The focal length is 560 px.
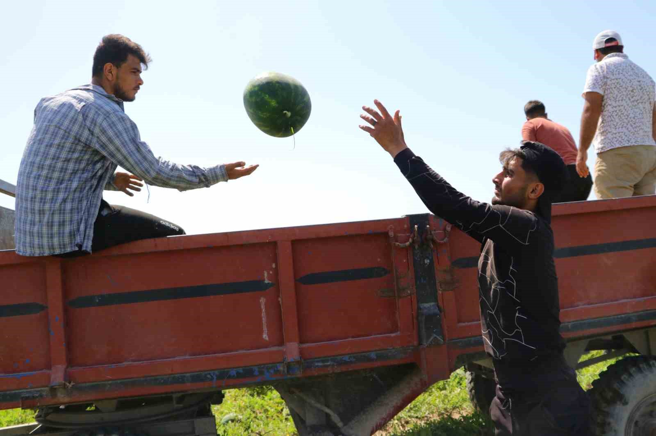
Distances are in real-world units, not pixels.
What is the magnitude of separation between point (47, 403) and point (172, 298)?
2.87ft

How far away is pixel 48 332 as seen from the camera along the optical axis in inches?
123

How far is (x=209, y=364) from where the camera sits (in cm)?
321

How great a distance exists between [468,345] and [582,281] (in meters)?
0.95

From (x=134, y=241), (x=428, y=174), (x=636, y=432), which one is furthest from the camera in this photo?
(x=636, y=432)

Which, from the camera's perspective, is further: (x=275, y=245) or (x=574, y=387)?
(x=275, y=245)

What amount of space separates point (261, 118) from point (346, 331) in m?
1.61

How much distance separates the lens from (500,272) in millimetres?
2777

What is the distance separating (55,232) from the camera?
120 inches

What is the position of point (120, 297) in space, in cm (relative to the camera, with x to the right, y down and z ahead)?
(-116, 44, 317)

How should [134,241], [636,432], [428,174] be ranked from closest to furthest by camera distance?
[428,174] → [134,241] → [636,432]

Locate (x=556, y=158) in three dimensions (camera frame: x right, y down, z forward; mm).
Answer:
(1125, -294, 2781)

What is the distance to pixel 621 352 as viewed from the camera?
4430 millimetres

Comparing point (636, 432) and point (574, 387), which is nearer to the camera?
point (574, 387)

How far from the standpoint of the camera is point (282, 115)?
4004mm

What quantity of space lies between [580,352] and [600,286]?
1.76 feet

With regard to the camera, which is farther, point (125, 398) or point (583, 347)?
point (583, 347)

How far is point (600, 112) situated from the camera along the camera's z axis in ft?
15.7

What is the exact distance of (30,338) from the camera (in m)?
3.13

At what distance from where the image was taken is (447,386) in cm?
641

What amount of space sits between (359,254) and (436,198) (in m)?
0.93

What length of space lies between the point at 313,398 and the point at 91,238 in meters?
1.67

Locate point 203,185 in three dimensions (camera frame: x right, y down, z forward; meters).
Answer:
(-0.75, -0.20, 3.38)
